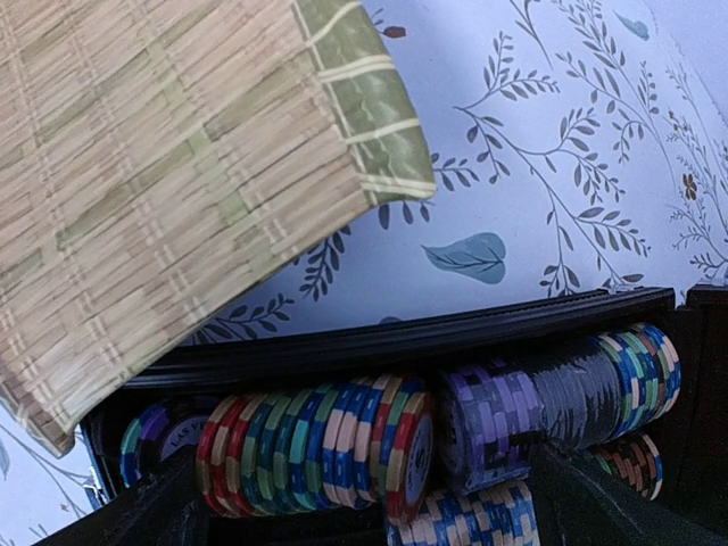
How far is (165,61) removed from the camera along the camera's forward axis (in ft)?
0.31

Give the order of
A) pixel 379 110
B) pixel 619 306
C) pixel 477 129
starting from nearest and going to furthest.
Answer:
pixel 379 110, pixel 619 306, pixel 477 129

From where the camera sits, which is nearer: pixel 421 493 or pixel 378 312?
pixel 421 493

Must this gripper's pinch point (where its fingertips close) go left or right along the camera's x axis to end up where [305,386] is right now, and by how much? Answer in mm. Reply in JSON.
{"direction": "left", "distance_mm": 17}

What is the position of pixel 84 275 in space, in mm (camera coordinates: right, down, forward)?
(-74, 1, 83)

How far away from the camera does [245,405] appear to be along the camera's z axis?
3.76 inches

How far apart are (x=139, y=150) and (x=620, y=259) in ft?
0.60

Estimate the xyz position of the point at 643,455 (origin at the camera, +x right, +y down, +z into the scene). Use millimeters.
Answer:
(103, 69, 108)

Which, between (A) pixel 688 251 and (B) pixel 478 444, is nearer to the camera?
(B) pixel 478 444

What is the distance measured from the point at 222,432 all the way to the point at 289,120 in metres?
0.08

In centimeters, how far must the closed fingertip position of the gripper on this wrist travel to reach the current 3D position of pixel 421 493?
2.0

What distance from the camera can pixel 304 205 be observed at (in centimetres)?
8.5

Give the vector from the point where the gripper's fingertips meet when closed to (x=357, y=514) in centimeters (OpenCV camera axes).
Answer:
(-0.5, 3.9, 3.2)

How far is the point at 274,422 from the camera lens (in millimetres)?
91

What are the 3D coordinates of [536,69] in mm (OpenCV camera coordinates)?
(70, -82, 134)

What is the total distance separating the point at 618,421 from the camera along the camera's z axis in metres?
0.10

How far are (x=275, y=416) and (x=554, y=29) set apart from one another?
185mm

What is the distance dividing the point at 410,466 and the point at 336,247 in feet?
0.23

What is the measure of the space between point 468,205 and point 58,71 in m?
0.16

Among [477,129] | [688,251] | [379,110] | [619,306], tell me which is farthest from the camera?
[688,251]

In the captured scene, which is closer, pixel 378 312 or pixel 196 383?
pixel 196 383

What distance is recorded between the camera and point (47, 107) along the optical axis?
9.3 cm

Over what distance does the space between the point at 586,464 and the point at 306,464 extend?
0.07 m

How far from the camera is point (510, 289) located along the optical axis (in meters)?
0.14

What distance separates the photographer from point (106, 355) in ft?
0.26

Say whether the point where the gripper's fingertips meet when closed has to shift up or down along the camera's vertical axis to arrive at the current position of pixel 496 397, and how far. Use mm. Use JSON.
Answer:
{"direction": "up", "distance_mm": 19}

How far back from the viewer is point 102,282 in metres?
0.08
